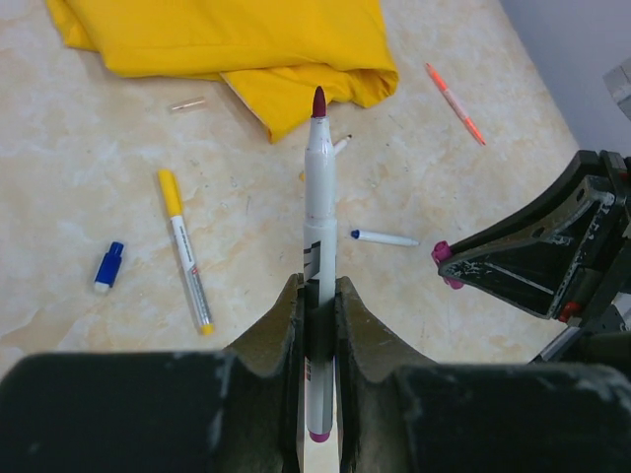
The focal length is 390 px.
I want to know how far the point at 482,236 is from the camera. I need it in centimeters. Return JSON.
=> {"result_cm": 28.1}
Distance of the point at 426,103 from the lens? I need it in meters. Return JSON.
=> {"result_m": 0.507}
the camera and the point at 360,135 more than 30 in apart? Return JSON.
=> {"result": false}
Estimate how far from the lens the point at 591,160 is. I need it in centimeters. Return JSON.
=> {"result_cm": 23.2}
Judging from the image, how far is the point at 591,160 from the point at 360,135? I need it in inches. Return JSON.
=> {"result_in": 9.8}
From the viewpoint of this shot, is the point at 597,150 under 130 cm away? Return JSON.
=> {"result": true}
